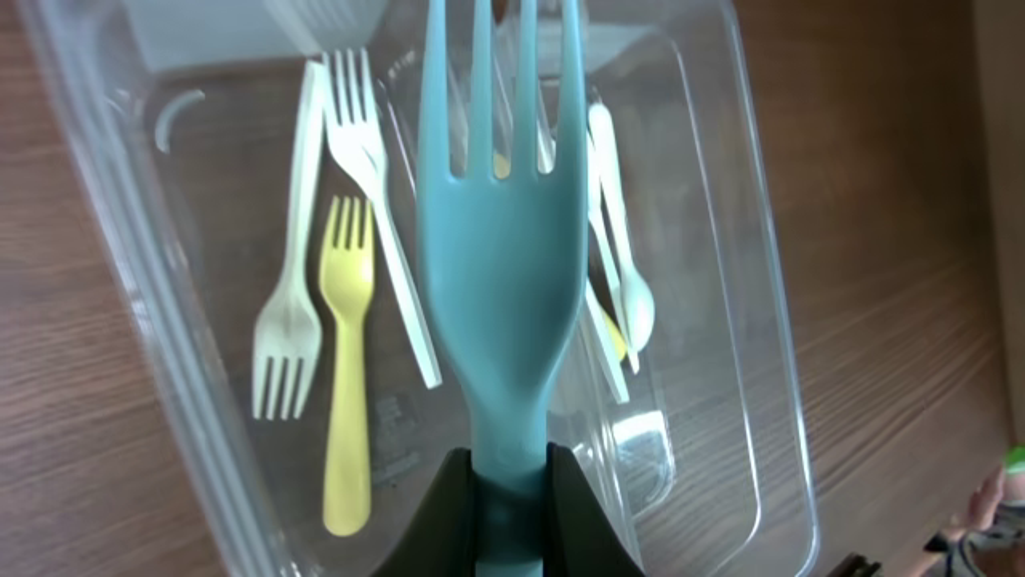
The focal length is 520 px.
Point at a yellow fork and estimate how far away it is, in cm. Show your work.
Pixel: (346, 254)
Edges: (346, 197), (346, 534)
Apparent span = 534 - 197 = 337 px
Real span ≈ 16.7 cm
Depth = focal length · real span / apparent span = 520 · 16.7 / 337 = 25.8 cm
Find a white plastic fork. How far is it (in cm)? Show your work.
Pixel: (285, 334)
Edges: (281, 417), (310, 63)
Apparent span = √((310 - 281)² + (417 - 63)²) = 355 px
Real span ≈ 17.0 cm
Depth = focal length · real span / apparent span = 520 · 17.0 / 355 = 24.9 cm
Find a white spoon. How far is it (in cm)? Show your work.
Pixel: (638, 298)
Edges: (604, 106), (643, 345)
Apparent span = √((643 - 604)² + (345 - 106)²) = 242 px
Real span ≈ 15.8 cm
Depth = focal length · real span / apparent span = 520 · 15.8 / 242 = 34.0 cm
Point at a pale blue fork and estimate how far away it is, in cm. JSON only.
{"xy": [503, 226], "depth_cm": 8.9}
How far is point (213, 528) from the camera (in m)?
0.23
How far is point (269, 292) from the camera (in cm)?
24.2
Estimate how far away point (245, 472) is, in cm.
23.7
